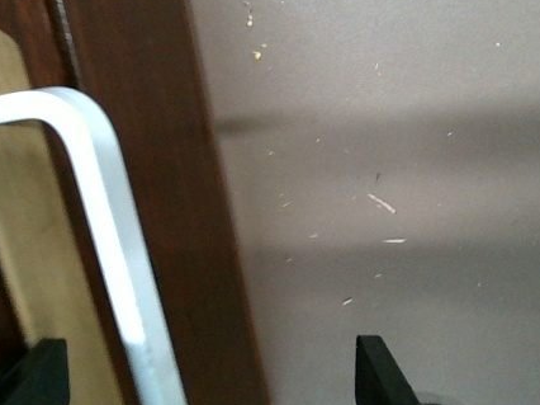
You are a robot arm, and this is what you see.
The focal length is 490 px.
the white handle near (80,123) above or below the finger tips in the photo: Above
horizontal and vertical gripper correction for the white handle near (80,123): Left: 30 mm; up: 77 mm
